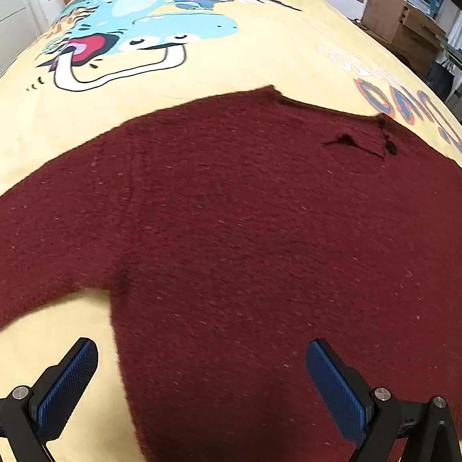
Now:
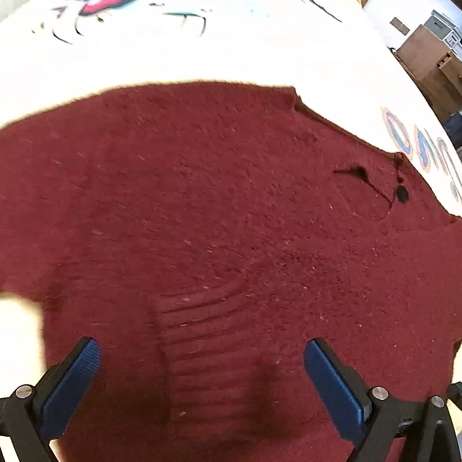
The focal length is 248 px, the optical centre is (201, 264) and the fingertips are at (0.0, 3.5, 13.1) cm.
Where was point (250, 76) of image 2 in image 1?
[236, 85]
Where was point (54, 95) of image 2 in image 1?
[78, 134]
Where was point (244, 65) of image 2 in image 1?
[228, 78]
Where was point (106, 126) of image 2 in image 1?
[134, 148]
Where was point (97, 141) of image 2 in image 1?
[130, 161]
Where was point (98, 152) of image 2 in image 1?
[133, 169]
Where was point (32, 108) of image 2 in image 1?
[64, 148]
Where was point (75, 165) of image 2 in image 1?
[117, 182]
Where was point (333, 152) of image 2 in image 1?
[319, 128]
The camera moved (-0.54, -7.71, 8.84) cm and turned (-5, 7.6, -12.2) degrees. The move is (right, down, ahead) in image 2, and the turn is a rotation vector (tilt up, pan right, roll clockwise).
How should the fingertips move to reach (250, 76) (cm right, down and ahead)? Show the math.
Match in image 1: (236, 85)
Lens distortion: too large to triangulate
Estimated depth ≈ 17.8 cm
Right of the camera ≈ 4.5 cm
Down from the camera ≈ -17.6 cm
Offset = (right, down, depth) − fingertips = (4.5, -17.6, 17.8) − (0.0, 3.5, 13.1) = (4.5, -21.1, 4.7) cm
Would the fingertips close on that exact spot? no
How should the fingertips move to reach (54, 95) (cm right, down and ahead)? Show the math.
Match in image 1: (78, 134)
Lens distortion: too large to triangulate
Estimated depth ≈ 14.2 cm
Right of the camera ≈ -12.3 cm
Down from the camera ≈ -14.2 cm
Offset = (right, down, depth) − fingertips = (-12.3, -14.2, 14.2) − (0.0, 3.5, 13.1) = (-12.3, -17.7, 1.1) cm
Would the fingertips close on that exact spot? no
